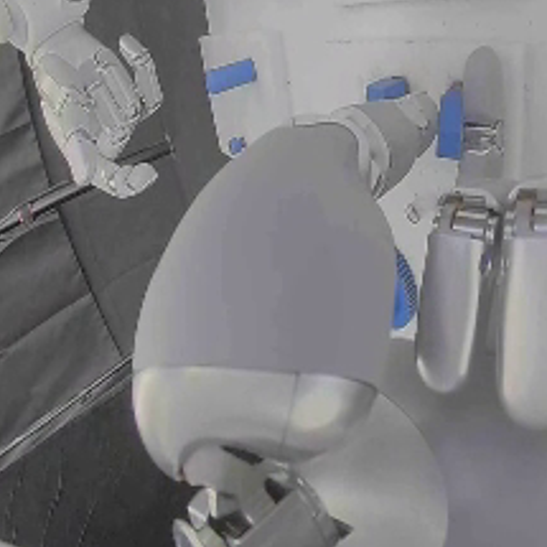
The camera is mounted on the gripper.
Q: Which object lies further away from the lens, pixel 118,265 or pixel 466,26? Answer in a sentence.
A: Measured from the camera, the farther of pixel 118,265 and pixel 466,26 is pixel 118,265.
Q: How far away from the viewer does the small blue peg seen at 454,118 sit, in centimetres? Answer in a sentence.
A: Along the camera's viewing axis, the small blue peg seen at 454,118 is 10.6 centimeters out.
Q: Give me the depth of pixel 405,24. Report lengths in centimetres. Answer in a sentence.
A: In camera coordinates, pixel 405,24 has a depth of 13.4 centimeters.
